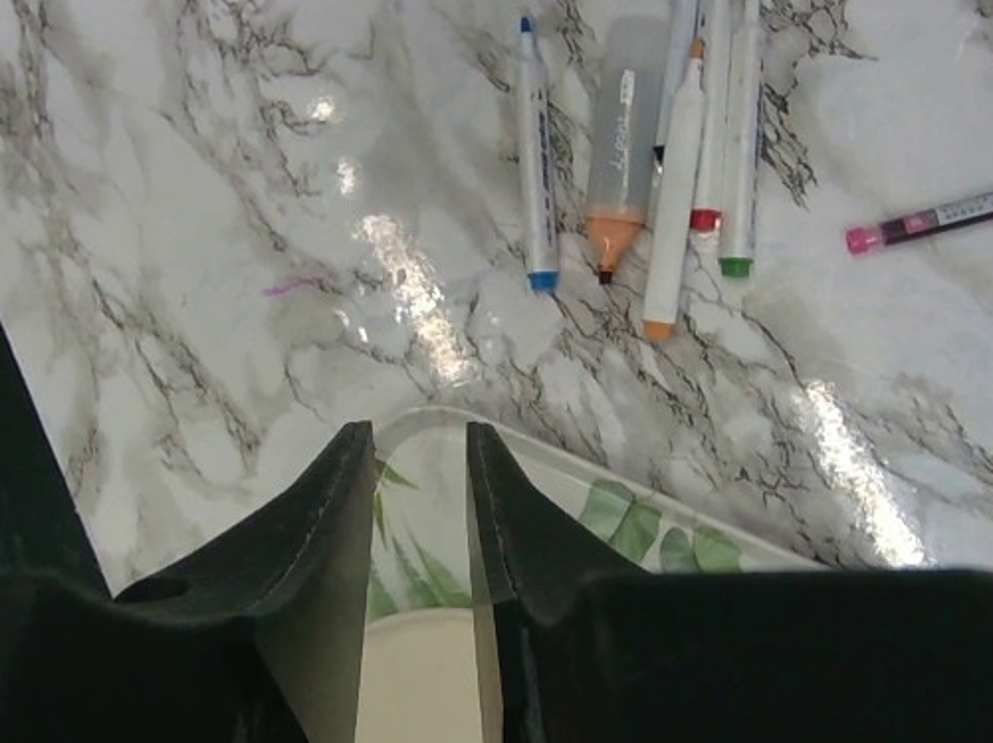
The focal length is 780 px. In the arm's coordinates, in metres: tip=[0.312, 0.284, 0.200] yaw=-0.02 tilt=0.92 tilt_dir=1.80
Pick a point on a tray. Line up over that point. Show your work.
Tray: pixel (655, 531)
Spot straight below the gripper: (569, 390)
Offset right in the picture ≈ 0.034 m
Offset up in the picture ≈ -0.056 m
Picture right, in the arm's axes = (cos(yaw), sin(yaw)) = (cos(-0.02), sin(-0.02)) = (1.000, -0.020)
Picture up, in the arm's axes = (-sin(yaw), cos(yaw)) = (0.020, 1.000)
Move = offset right · picture right + offset up · picture up = 0.034 · (1.000, -0.020) + (-0.056) · (0.020, 1.000) = (0.033, -0.057) m
New position = tip + move = (0.312, 0.284) + (0.033, -0.057) = (0.345, 0.227) m
Length of the move = √(0.033² + (-0.057)²) = 0.066 m
Already lined up (within 0.02 m)? 0.066 ≥ 0.02, so no
